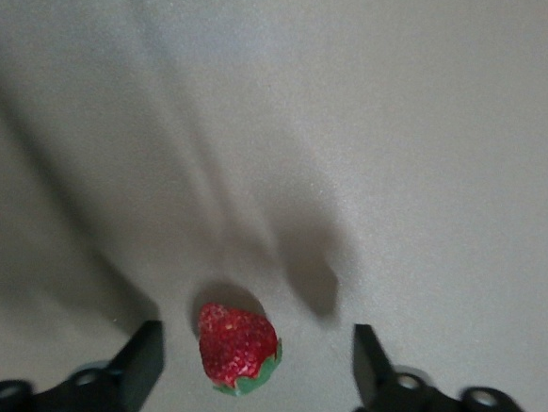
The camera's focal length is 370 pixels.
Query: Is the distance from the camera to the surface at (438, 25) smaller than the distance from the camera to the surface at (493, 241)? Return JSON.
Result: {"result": true}
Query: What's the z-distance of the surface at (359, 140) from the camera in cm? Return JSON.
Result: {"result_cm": 14.3}
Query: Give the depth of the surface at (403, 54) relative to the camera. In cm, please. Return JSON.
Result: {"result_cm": 13.8}
